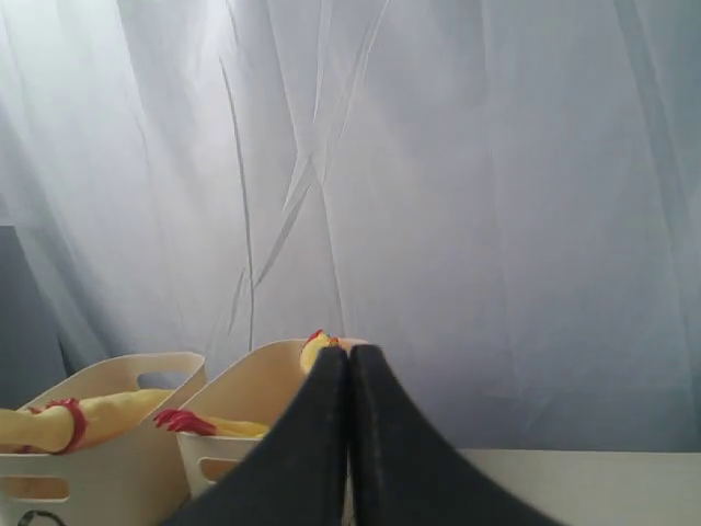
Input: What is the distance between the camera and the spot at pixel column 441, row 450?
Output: 7.5 cm
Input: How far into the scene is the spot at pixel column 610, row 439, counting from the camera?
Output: 75.6 cm
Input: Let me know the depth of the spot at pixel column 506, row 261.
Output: 74.2 cm
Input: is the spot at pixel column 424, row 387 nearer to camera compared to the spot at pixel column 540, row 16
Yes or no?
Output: no
